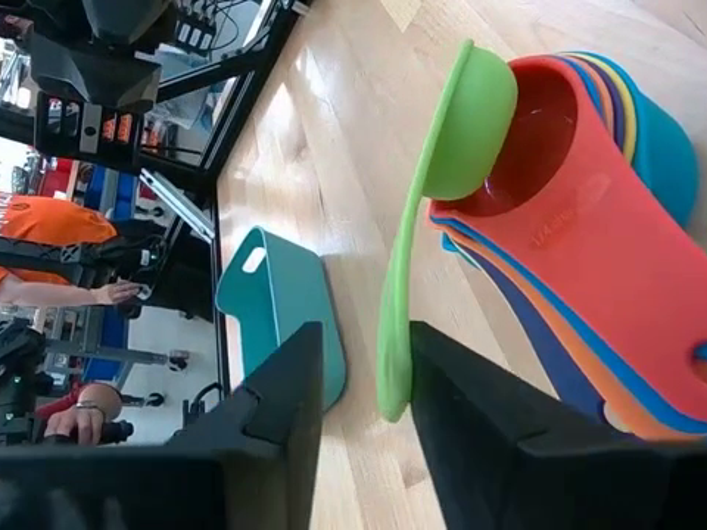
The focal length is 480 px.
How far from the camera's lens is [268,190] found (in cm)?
53.9

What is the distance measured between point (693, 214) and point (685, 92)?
0.162ft

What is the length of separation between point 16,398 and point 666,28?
82.3 cm

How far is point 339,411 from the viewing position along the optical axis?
0.333 meters

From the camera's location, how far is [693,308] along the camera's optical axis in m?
0.117

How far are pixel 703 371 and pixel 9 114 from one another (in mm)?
740

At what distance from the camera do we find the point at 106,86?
21.5 cm

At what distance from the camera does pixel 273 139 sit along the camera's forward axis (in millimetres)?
565

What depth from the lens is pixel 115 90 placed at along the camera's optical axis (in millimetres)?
216

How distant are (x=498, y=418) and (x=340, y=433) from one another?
0.276 m

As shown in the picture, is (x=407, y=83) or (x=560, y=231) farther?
(x=407, y=83)

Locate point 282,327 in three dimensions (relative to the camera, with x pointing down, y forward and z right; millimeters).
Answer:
(40, 308, -47)

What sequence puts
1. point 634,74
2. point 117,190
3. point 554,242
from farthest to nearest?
point 117,190, point 634,74, point 554,242

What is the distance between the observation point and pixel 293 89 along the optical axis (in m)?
0.543

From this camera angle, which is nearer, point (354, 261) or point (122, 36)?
point (122, 36)

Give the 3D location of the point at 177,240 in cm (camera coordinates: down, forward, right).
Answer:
(-4.2, 81.4, -30.5)

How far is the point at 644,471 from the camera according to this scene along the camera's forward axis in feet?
0.136

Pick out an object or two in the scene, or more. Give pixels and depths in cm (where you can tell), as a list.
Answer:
- red scoop-shaped cup (564, 162)
- small green plastic cup (464, 103): 12.5 cm
